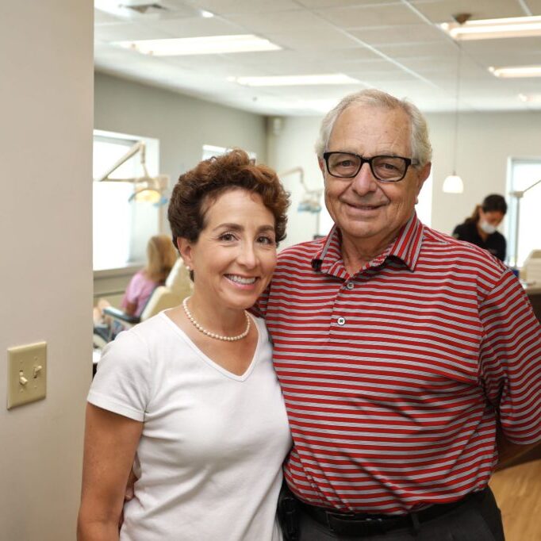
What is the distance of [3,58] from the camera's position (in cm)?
133

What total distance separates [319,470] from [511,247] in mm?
9147

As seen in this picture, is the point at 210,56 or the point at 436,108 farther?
the point at 436,108

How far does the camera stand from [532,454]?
441 cm

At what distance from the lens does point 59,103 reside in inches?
58.3

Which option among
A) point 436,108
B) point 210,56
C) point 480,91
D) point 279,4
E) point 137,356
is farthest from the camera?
point 436,108

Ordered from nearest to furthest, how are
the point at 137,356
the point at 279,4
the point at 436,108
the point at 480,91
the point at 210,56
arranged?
the point at 137,356, the point at 279,4, the point at 210,56, the point at 480,91, the point at 436,108

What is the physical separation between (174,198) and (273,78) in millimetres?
6138

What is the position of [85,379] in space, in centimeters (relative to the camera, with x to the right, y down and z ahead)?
(-41, 24, 162)

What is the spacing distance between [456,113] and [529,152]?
1068 mm

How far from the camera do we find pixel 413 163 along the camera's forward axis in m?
1.51

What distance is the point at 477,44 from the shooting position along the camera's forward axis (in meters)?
5.38

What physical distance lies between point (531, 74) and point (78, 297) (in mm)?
6201

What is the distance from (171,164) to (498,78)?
3.59 meters

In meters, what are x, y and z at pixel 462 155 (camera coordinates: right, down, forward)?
(2.57, -1.55, 9.85)

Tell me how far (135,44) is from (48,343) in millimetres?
4742

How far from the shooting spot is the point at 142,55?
20.0 ft

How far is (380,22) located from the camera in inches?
187

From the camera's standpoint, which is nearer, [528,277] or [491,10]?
[491,10]

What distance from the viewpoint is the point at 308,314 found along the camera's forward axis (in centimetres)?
151

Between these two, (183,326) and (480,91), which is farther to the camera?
(480,91)

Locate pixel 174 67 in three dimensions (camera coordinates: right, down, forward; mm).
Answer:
(-867, -1831, 6621)

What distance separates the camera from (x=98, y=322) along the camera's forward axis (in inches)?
204
